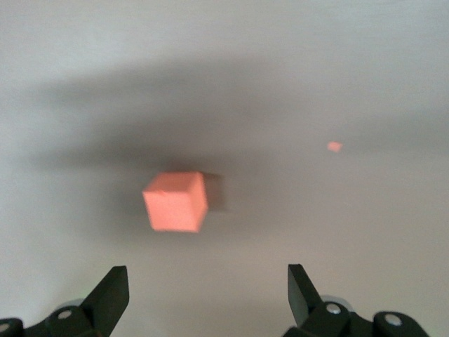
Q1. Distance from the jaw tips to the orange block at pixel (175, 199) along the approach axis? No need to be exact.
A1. around 0.17 meters

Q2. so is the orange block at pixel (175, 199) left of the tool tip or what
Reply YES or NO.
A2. YES

